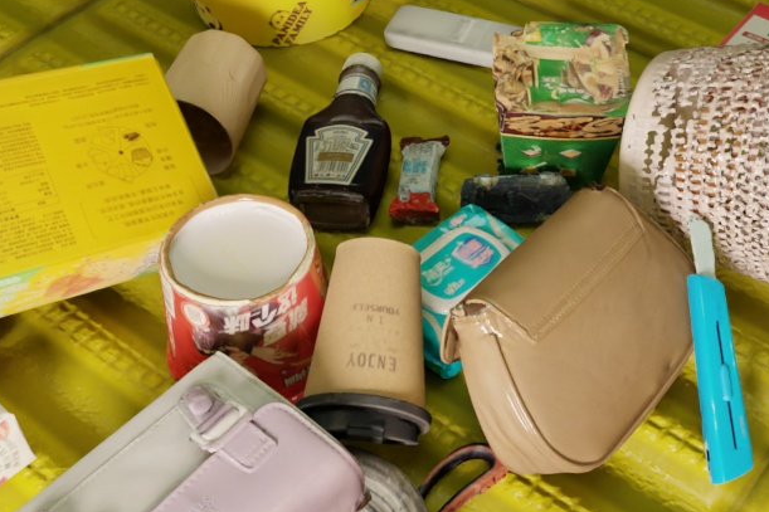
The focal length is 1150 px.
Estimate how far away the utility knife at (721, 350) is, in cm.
80.0
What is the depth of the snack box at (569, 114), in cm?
96.7
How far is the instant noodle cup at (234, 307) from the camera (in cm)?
83.4
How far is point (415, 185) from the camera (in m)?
0.963
